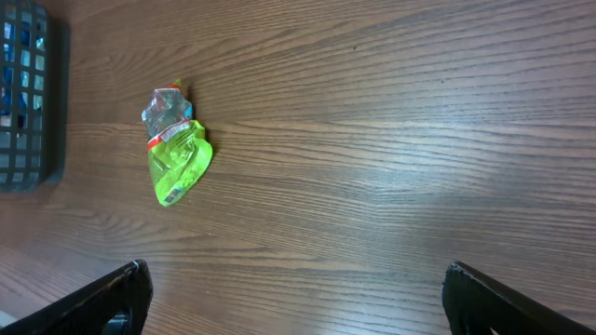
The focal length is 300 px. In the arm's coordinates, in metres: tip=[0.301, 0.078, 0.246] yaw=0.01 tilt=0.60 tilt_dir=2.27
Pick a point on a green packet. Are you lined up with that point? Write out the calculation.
Green packet: pixel (181, 152)
Going straight down, the gripper lands at: (391, 203)
Error right in the image: about -0.268 m
Error up in the image: about 0.060 m
Image right, in the arm's axes = (cos(yaw), sin(yaw)) = (cos(0.01), sin(0.01)) = (1.000, 0.010)
Image up, in the arm's axes = (-sin(yaw), cos(yaw)) = (-0.010, 1.000)
Move = error right * image right + error up * image up = -0.268 * (1.000, 0.010) + 0.060 * (-0.010, 1.000) = (-0.269, 0.057) m
New position = tip + move = (0.301, 0.078) + (-0.269, 0.057) = (0.032, 0.135) m
Distance to move = sqrt((-0.269)^2 + 0.057^2) = 0.275 m
Lined up (within 0.02 m)? 0.275 >= 0.02, so no
